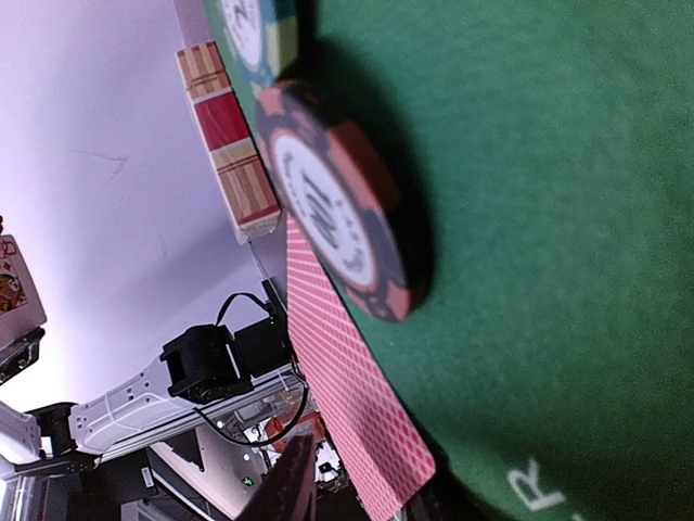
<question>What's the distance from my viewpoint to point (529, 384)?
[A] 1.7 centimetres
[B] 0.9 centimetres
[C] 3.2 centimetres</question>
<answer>C</answer>
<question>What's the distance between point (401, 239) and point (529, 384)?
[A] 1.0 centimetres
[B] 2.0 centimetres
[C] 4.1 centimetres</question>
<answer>B</answer>
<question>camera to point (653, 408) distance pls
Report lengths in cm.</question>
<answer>1.9 centimetres</answer>
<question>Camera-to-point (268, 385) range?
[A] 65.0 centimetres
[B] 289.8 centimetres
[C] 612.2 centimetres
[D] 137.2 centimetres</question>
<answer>A</answer>
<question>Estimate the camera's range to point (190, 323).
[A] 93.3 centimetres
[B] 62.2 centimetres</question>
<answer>B</answer>
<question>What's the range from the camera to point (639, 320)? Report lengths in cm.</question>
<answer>1.9 centimetres</answer>
